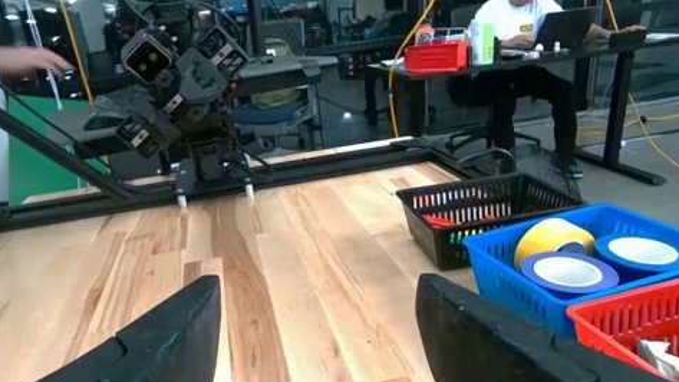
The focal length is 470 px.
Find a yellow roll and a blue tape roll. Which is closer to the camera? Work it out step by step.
Yellow roll: pixel (554, 236), depth ≈ 37.7 cm
Blue tape roll: pixel (570, 275), depth ≈ 33.5 cm
Compare the depths: 33.5 < 37.7
Closer to the camera: blue tape roll
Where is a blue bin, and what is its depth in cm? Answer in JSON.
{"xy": [504, 285], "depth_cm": 35.5}
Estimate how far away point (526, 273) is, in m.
0.348
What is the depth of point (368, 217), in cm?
60.2
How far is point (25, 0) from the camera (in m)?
2.793
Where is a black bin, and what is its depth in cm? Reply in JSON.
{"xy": [491, 203], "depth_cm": 53.2}
